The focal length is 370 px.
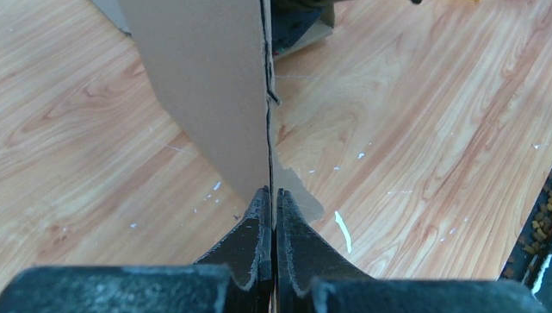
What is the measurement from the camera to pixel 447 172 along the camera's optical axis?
31.8 centimetres

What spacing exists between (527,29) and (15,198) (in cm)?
53.7

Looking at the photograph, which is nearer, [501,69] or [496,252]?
[496,252]

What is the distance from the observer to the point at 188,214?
11.43 inches

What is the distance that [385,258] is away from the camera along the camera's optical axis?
10.98 inches

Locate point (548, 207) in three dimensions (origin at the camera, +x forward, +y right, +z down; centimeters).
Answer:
(31.8, 23.7, 4.4)

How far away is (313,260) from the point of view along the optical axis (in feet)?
0.26

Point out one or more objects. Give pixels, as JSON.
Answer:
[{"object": "cardboard", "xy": [201, 57]}]

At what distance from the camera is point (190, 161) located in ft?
1.03

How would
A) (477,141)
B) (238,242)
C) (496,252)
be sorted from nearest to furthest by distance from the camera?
(238,242), (496,252), (477,141)

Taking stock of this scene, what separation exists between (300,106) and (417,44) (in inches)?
6.15

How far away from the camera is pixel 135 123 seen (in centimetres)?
33.1

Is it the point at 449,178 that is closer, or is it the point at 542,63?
the point at 449,178

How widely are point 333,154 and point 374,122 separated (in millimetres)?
54

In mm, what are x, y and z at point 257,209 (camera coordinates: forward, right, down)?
(117, -6, 17)

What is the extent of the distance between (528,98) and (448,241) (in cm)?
18.7

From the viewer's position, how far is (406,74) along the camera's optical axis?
37.4 centimetres

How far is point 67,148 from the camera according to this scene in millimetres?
316
